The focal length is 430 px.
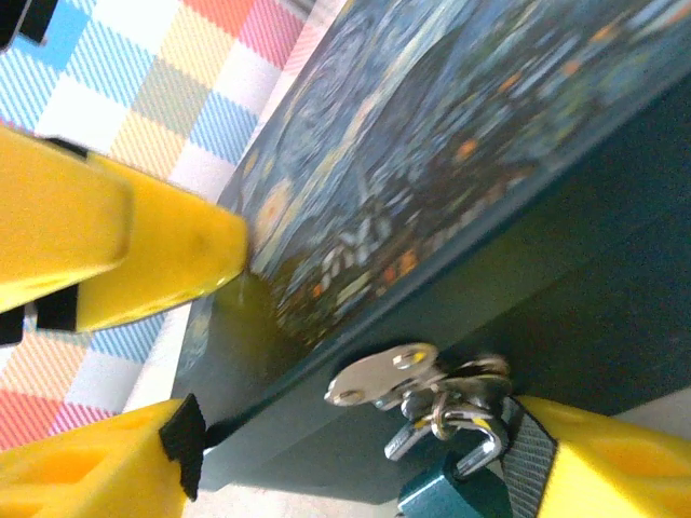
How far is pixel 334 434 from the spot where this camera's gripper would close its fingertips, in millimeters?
10

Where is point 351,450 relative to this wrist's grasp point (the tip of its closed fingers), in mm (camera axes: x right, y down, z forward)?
(1, 14, 16)

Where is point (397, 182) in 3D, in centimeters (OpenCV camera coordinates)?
(0.9, -1.3, 7.0)

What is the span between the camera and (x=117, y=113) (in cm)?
60.1

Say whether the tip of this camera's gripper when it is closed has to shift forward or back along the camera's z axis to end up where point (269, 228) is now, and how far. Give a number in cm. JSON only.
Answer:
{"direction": "forward", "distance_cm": 2.7}

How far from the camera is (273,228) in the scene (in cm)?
11.6

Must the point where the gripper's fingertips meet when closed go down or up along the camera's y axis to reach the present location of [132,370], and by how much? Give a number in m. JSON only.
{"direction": "down", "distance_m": 0.140}

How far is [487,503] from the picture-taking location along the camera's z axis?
100 mm

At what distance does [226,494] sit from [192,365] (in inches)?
6.20

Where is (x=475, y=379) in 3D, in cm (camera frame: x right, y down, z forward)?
(2.7, 2.4, 8.4)

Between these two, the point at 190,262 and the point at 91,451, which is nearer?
the point at 91,451

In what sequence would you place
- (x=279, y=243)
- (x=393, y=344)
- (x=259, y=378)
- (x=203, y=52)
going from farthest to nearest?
(x=203, y=52)
(x=279, y=243)
(x=259, y=378)
(x=393, y=344)

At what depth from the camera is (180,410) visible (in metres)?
0.08

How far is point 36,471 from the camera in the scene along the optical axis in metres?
0.07

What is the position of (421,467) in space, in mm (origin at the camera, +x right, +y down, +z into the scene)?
(23, 60, 121)

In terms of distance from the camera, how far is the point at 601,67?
4.5 cm

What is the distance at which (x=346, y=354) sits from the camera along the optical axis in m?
0.07

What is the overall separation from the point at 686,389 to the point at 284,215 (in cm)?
10.1

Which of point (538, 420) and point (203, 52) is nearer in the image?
point (538, 420)

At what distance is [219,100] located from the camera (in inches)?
25.92

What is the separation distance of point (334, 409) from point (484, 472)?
0.161 feet

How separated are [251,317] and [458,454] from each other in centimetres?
6.3

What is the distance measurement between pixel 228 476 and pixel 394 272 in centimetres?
7.8

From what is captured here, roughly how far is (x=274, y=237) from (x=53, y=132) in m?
0.62

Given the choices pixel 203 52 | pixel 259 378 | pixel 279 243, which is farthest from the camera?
pixel 203 52

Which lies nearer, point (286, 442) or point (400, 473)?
point (286, 442)

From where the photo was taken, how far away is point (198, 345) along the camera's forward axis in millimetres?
133
